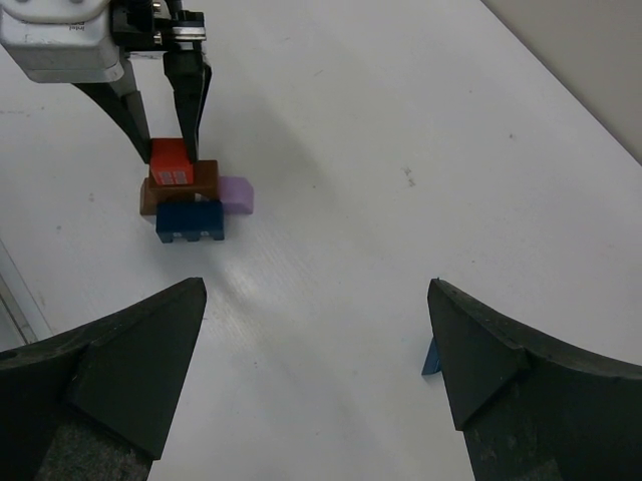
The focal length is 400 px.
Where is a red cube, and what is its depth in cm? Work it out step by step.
Location: (171, 160)
Endpoints: (172, 138), (172, 184)
Apparent span = 184 - 138 = 46 px
True span ≈ 3.9 cm
Depth = focal length · true span / apparent span = 400 · 3.9 / 46 = 33.9 cm
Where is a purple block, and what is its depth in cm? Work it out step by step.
Location: (238, 194)
Endpoints: (236, 176), (236, 213)
Apparent span = 213 - 176 = 37 px
True span ≈ 3.7 cm
Depth = focal length · true span / apparent span = 400 · 3.7 / 37 = 40.0 cm
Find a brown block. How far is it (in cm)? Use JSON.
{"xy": [207, 178], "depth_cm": 35.4}
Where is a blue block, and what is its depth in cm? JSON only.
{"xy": [191, 220], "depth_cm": 36.5}
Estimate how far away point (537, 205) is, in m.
0.48
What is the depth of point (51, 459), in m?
0.07
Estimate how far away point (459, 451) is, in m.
0.36
